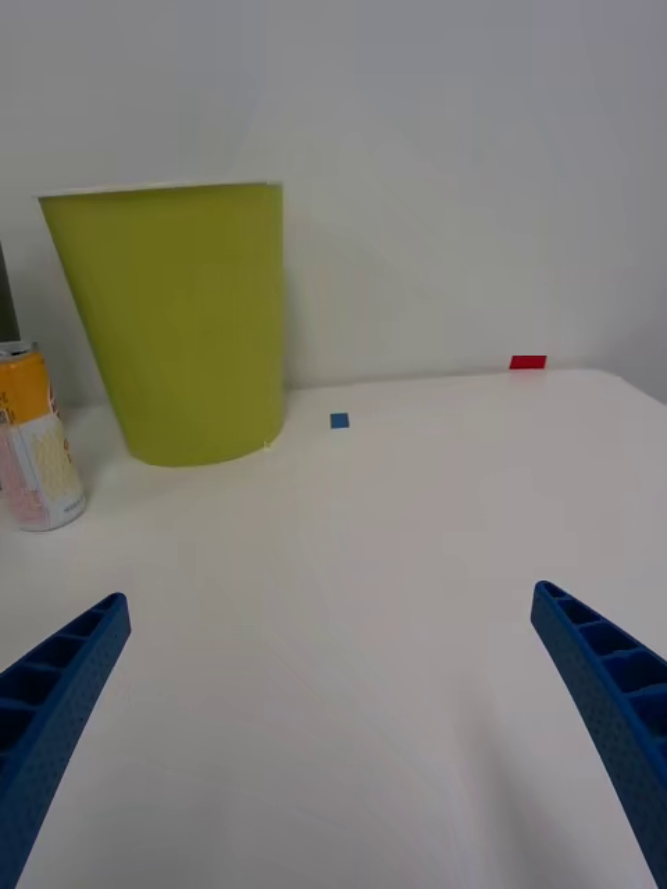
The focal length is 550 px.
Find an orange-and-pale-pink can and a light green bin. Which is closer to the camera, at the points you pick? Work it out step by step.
Orange-and-pale-pink can: pixel (34, 438), depth ≈ 38.2 cm
Light green bin: pixel (173, 328), depth ≈ 42.5 cm
Compare the depths: 38.2 < 42.5
Answer: orange-and-pale-pink can
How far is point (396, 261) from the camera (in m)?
0.605
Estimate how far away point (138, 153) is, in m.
0.537
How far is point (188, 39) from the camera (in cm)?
49.7
